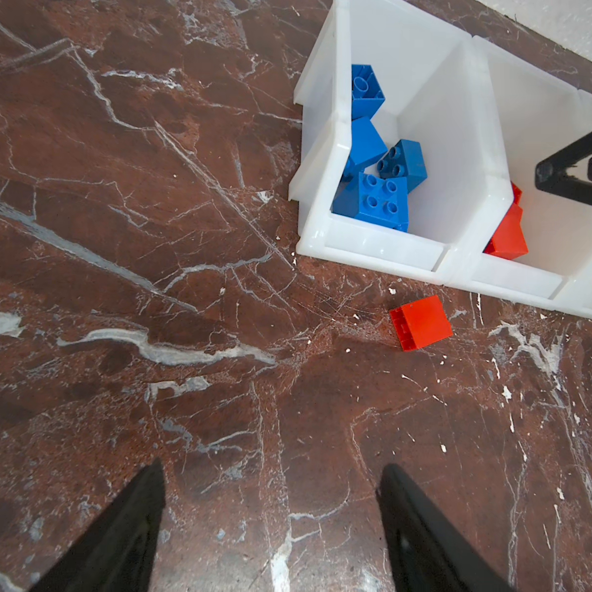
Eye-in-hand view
How far forward along the tool axis does the blue lego located at column 373, row 200 sit relative to the gripper's fingertips? Report lengths in centimeters.
Answer:
17.3 cm
To point my fingers straight at the blue lego located at column 373, row 200, up or down in my image?
Answer:
up
find the forward offset of the blue brick located at column 366, row 89 from the fingertips along the approach axis
Report lengths in centimeters.
Answer:
23.7 cm
Need to align with the blue brick located at column 366, row 89: what's my horizontal and vertical correction? Report lengths in centimeters.
Answer:
7.8 cm right and 10.4 cm up
